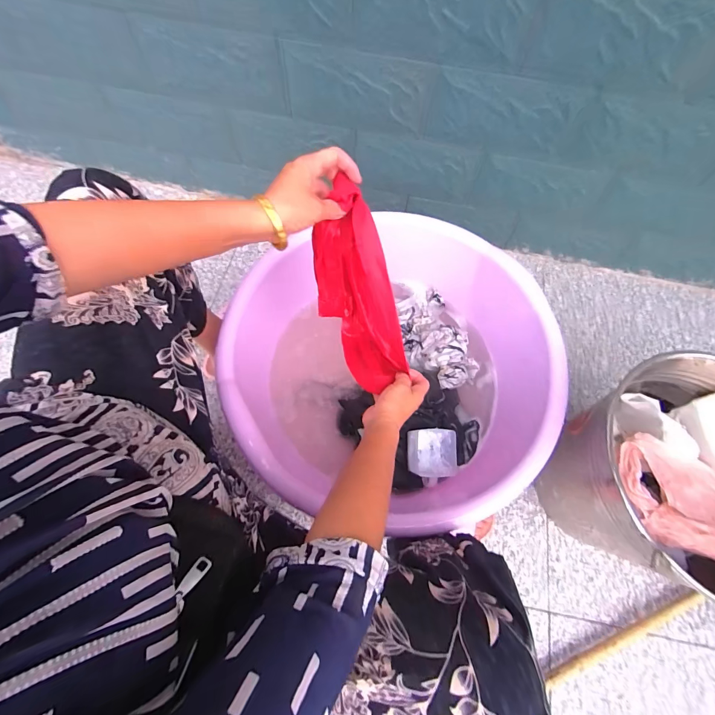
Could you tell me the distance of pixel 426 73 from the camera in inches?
23.85

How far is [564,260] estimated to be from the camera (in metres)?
0.910

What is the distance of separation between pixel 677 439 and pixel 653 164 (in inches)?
20.08

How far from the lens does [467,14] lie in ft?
1.736

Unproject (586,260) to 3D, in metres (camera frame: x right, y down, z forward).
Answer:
(0.585, -0.248, 0.903)

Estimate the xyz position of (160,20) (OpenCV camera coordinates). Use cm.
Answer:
(-34.3, -58.9, 61.6)

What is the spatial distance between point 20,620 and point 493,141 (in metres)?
0.873

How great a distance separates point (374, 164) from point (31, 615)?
0.856 m

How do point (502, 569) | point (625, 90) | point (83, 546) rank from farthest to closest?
1. point (625, 90)
2. point (502, 569)
3. point (83, 546)

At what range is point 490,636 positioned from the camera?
0.273m

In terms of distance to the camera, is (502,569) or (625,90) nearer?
(502,569)

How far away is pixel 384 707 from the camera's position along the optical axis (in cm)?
26.2

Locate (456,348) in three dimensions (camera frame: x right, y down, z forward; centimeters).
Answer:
(19.7, -1.7, 70.4)

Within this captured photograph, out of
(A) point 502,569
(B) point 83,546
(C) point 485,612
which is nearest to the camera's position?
(B) point 83,546

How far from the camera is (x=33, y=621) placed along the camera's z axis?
0.169 meters

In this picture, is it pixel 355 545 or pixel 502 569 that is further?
pixel 502 569

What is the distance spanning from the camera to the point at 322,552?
0.302 metres

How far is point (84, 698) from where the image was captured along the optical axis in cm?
17.0

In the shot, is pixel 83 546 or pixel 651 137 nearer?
pixel 83 546

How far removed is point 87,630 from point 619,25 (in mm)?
863

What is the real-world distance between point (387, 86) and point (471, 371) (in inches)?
21.97

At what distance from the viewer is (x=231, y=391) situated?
1.752ft

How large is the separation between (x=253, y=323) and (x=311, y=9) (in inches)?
21.17
